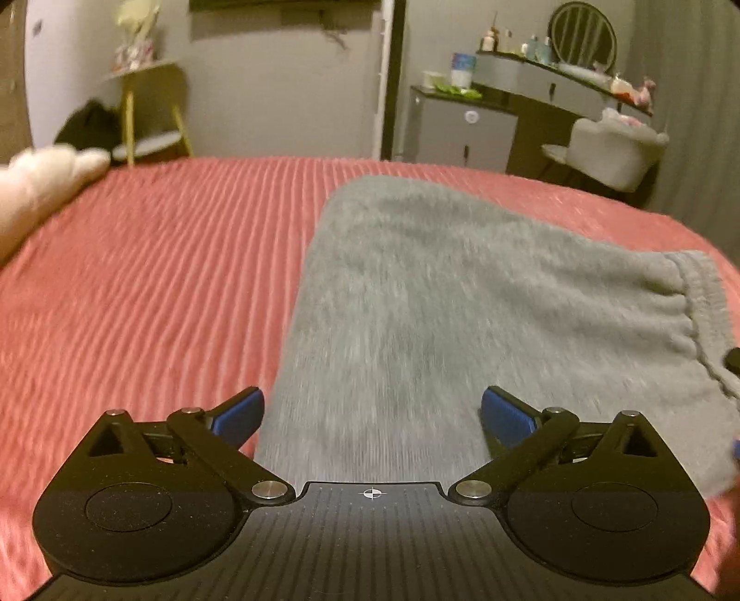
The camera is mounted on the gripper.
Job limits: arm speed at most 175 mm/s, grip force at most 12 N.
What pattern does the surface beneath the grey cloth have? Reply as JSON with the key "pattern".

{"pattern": "ribbed stripes"}

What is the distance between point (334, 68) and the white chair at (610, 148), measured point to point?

51.0 inches

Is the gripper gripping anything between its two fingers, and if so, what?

No, nothing is gripped

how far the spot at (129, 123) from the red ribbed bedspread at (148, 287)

59.4 inches

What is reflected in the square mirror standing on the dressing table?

The mirror on the dressing table is round, not square.

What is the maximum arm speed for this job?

175 mm/s

